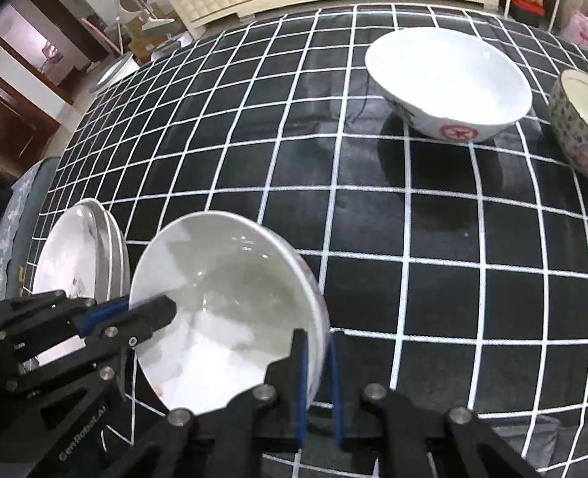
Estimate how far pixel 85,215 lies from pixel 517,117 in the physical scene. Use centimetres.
Around 34.7cm.
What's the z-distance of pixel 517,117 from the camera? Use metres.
Around 0.110m.
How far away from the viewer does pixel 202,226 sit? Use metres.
Around 0.139m.
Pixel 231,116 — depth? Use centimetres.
Around 25.1cm.
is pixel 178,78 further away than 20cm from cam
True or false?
True.
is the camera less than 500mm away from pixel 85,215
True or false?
True.
